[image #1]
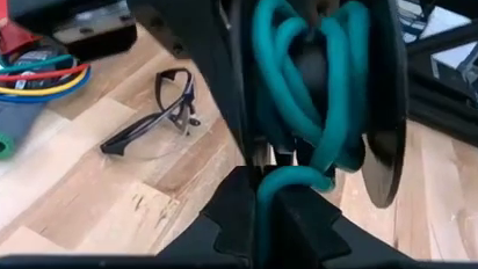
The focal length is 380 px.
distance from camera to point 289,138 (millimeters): 104
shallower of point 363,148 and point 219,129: point 363,148
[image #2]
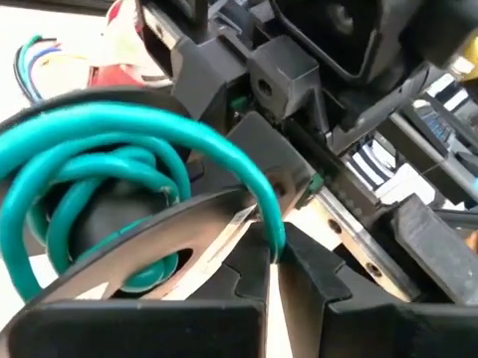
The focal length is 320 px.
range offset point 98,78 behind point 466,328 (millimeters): 305
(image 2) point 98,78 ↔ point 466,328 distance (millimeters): 371
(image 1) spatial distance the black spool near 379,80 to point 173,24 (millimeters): 76
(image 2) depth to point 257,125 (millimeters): 106
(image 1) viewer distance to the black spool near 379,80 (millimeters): 95
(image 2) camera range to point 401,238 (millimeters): 91
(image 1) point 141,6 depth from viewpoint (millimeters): 133
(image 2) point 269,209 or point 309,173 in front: point 269,209
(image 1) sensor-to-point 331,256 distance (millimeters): 59
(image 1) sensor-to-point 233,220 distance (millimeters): 71
